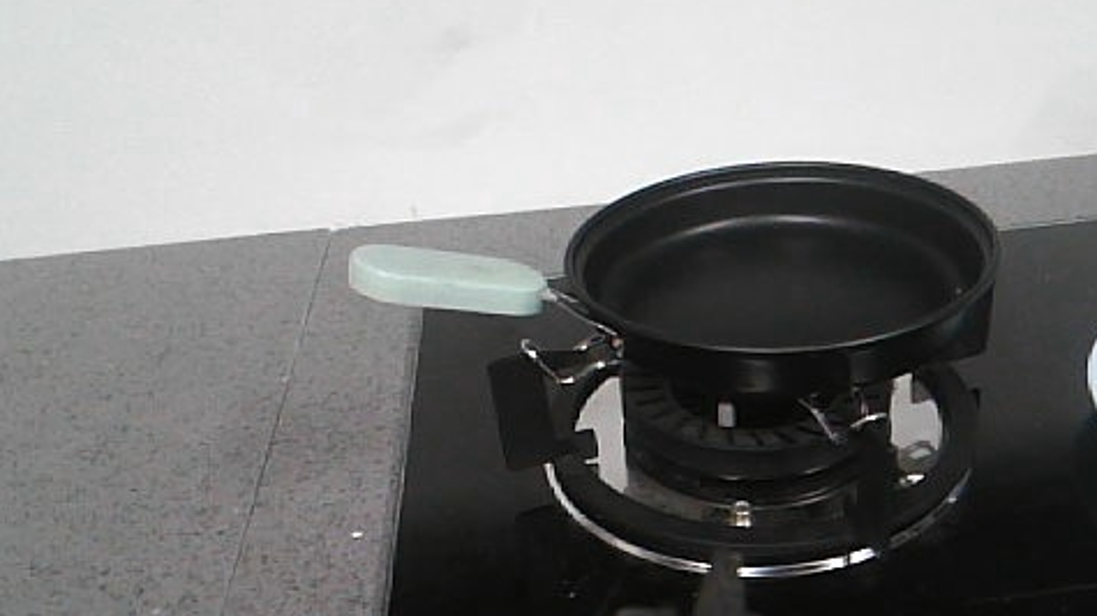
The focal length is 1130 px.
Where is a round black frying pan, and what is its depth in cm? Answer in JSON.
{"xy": [800, 280], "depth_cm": 47.2}
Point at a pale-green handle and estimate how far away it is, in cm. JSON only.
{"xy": [389, 273], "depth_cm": 36.4}
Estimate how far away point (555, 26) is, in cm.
63.8
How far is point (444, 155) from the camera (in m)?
0.672
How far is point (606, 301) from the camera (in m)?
0.449
